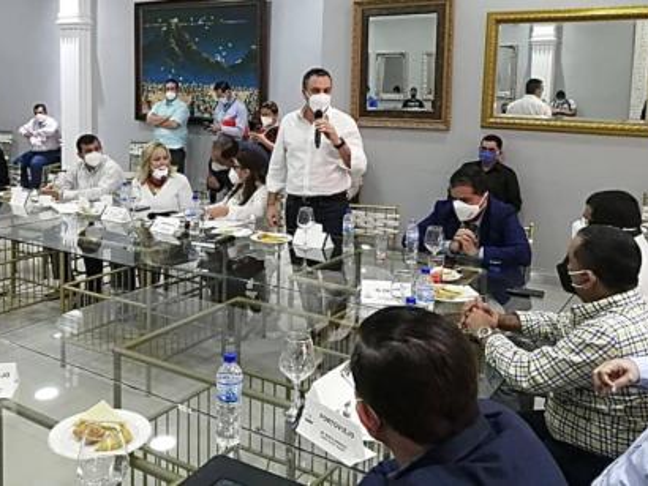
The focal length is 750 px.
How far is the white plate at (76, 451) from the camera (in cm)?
166.0
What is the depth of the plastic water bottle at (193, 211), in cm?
410.5
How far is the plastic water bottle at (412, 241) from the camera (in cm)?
348.0
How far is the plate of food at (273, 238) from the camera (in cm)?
379.4
